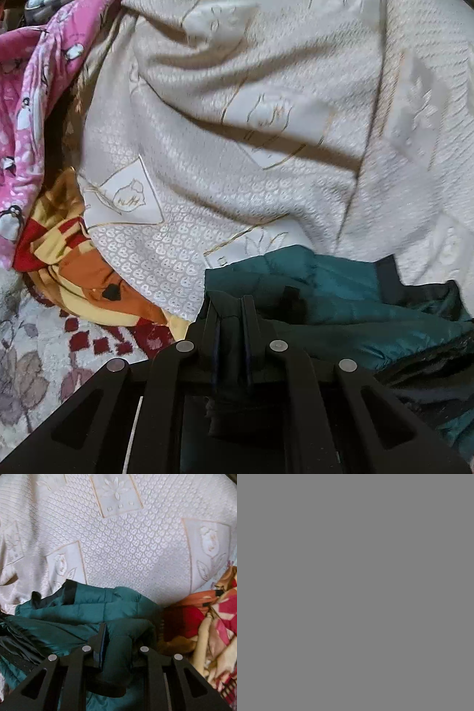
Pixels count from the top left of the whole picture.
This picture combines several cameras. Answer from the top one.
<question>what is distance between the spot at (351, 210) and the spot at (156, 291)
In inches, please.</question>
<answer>They're about 9.1 inches apart.</answer>
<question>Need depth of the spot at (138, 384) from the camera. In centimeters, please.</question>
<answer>6.0 centimeters or so.</answer>
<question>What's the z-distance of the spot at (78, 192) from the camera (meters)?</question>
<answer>Roughly 0.277 meters from the viewpoint.</answer>
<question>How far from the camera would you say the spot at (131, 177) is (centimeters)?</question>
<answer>Roughly 29.4 centimeters from the viewpoint.</answer>
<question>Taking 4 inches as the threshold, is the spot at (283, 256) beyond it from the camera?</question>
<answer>yep</answer>
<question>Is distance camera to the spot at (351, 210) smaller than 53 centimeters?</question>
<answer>yep</answer>
